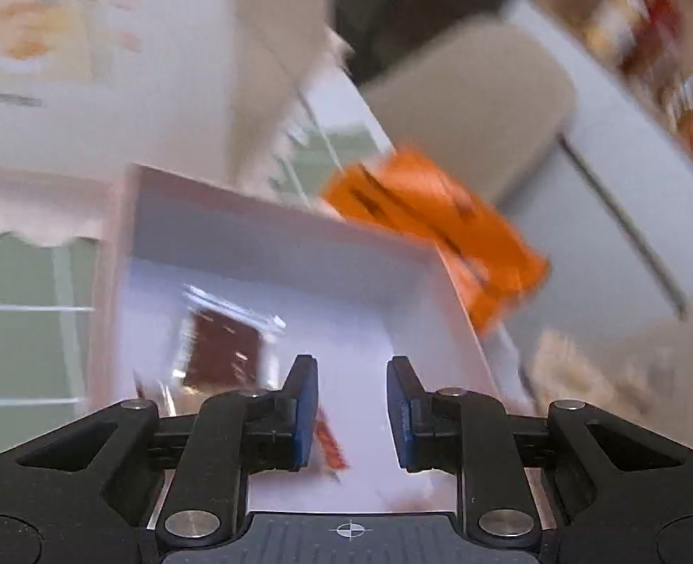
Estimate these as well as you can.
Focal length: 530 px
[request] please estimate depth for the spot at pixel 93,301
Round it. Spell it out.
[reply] Twenty-five centimetres
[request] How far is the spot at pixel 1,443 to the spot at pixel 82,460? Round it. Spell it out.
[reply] Fifteen centimetres
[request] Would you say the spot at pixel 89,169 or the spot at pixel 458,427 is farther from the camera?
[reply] The spot at pixel 89,169
